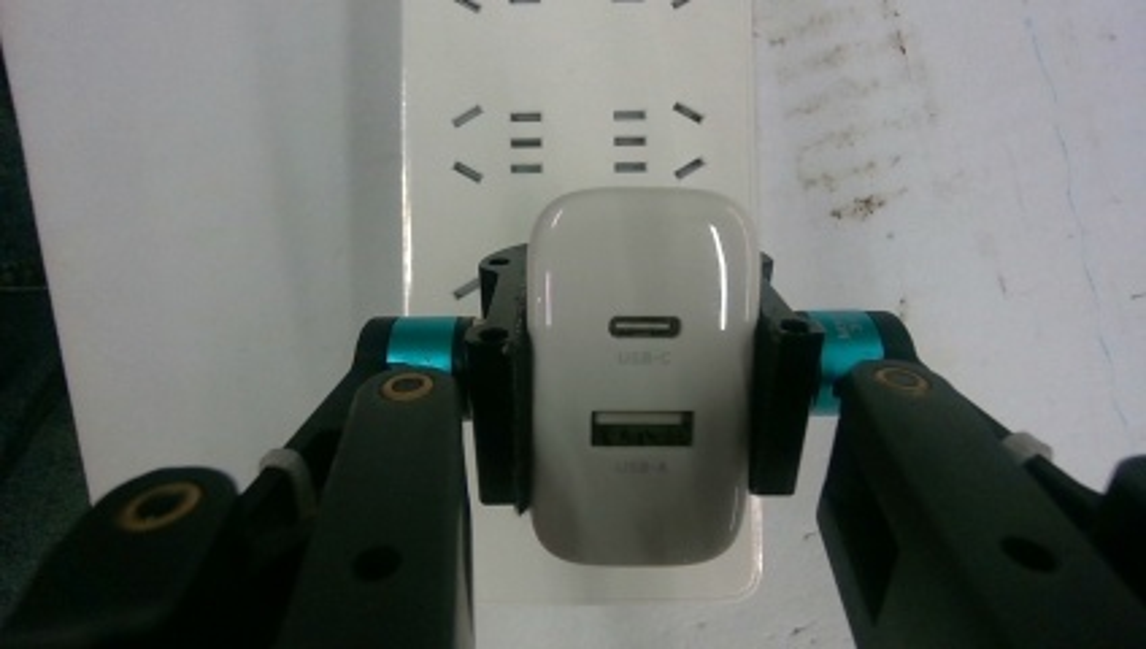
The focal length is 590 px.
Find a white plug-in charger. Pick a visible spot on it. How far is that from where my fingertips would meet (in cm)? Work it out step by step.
Where the fingertips would meet: at (618, 358), depth: about 11.2 cm
White plug-in charger: at (641, 279), depth: about 9.1 cm
Forward = object depth - fingertip depth = 9.1 - 11.2 = -2.1 cm
Right of the fingertips: about 0.2 cm
Down from the fingertips: about -1.3 cm
Straight-line distance = sqrt(forward^2 + right^2 + down^2) = sqrt((-2.1)^2 + 0.2^2 + (-1.3)^2) = 2.5 cm
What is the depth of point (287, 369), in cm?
17.3
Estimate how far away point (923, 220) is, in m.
0.17
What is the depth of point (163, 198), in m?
0.17
